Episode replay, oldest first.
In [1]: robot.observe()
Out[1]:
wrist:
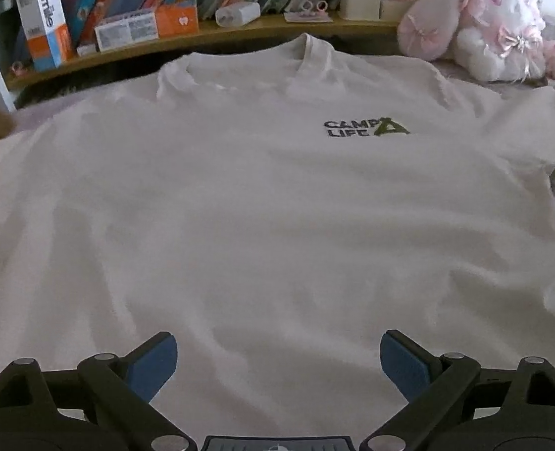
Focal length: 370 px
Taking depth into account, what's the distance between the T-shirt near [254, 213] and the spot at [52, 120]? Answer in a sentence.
The distance from the T-shirt near [254, 213] to the spot at [52, 120] is 0.324 metres.
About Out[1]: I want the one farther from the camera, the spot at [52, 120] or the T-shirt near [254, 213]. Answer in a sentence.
From the camera's viewpoint, the farther of the spot at [52, 120] and the T-shirt near [254, 213] is the spot at [52, 120].
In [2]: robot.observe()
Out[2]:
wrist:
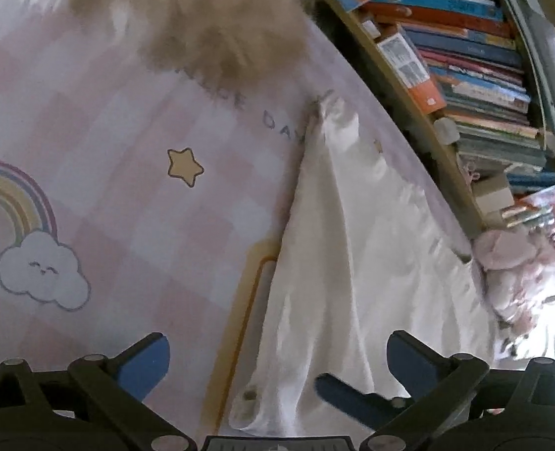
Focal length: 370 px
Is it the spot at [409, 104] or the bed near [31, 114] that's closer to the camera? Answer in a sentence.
The spot at [409, 104] and the bed near [31, 114] differ in depth, and the closer of them is the bed near [31, 114].
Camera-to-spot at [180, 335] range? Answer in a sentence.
The spot at [180, 335] has a depth from the camera of 0.166 metres.
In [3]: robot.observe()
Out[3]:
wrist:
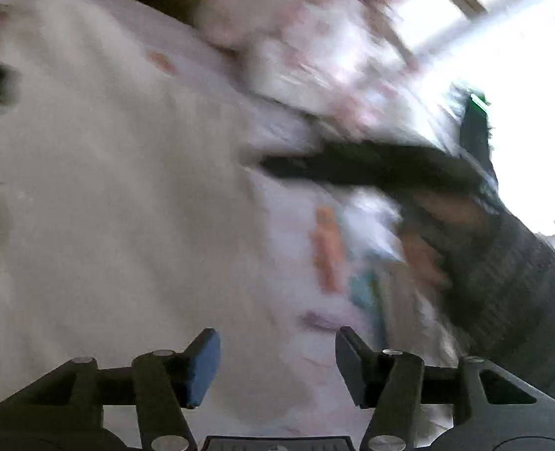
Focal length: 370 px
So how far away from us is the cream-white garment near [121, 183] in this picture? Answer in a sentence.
From the lens, the cream-white garment near [121, 183] is about 0.256 metres away.
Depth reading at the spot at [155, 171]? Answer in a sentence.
The camera is separated from the spot at [155, 171] by 0.289 metres.
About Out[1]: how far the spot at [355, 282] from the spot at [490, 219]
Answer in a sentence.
The distance of the spot at [355, 282] from the spot at [490, 219] is about 0.124 metres.
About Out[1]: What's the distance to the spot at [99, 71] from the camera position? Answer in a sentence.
The estimated depth of the spot at [99, 71] from the camera is 0.490 metres.
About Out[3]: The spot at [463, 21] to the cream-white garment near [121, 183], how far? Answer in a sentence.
Between the spot at [463, 21] and the cream-white garment near [121, 183], the distance is 0.574 metres.
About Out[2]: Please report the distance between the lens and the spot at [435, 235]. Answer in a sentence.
Measured from the camera, the spot at [435, 235] is 0.452 metres away.
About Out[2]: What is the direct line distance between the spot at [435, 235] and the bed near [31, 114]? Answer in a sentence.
The Euclidean distance from the spot at [435, 235] to the bed near [31, 114] measures 0.451 metres.
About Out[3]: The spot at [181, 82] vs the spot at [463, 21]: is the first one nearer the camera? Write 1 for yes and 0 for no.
1
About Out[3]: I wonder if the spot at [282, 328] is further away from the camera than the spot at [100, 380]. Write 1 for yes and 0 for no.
1
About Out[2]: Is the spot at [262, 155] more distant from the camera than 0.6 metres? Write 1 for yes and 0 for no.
0
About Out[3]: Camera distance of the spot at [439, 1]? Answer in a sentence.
The depth of the spot at [439, 1] is 0.518 metres.
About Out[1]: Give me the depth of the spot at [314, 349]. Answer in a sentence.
The range from the camera to the spot at [314, 349] is 0.186 metres.
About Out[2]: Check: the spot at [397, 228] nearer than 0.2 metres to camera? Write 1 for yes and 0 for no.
0
